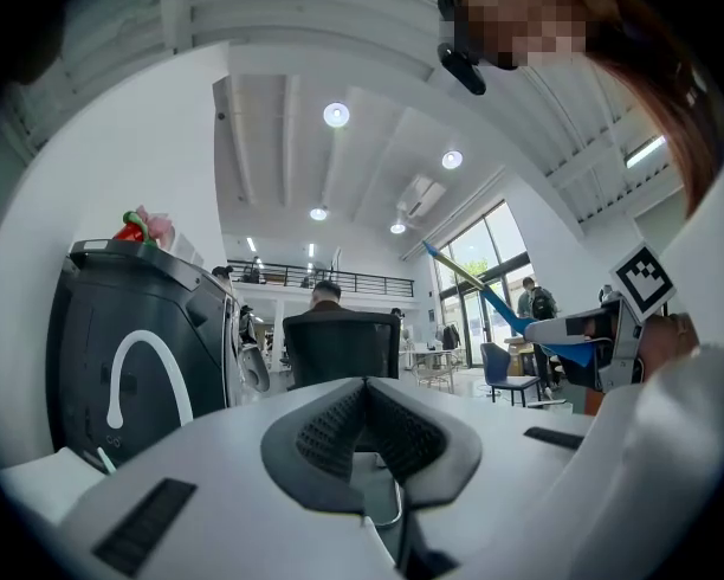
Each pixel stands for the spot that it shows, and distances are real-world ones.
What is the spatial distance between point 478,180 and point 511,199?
118.8cm

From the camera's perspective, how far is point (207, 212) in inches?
81.41

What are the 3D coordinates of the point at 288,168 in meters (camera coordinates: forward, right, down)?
(4.652, -2.255, -3.703)

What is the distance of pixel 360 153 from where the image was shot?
439.0 centimetres

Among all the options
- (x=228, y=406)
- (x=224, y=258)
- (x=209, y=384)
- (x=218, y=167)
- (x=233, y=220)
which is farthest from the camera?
(x=233, y=220)

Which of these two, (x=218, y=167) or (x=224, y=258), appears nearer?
(x=224, y=258)

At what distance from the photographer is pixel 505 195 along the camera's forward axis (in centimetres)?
381.4

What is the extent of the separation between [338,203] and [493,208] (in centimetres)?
517.7

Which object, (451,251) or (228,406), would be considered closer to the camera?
(228,406)

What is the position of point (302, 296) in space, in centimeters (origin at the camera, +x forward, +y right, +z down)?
(570.4, -195.3, 21.2)

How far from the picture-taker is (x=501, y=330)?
4192mm

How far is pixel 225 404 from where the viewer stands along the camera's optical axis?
529 mm

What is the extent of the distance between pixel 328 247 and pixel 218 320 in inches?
262.97

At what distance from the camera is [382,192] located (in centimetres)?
560.8

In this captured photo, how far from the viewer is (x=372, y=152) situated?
4359 mm

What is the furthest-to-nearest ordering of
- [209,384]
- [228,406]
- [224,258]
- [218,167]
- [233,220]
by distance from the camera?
[233,220], [218,167], [224,258], [228,406], [209,384]

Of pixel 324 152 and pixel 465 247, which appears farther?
pixel 465 247

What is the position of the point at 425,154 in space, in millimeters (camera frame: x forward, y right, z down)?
(4228, 1785, -3852)

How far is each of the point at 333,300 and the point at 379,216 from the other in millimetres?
6359

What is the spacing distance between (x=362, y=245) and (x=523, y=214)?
5617 mm

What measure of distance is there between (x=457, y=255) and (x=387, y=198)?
10.351 ft

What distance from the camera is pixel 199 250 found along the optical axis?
1952 millimetres

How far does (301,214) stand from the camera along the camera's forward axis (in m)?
6.28
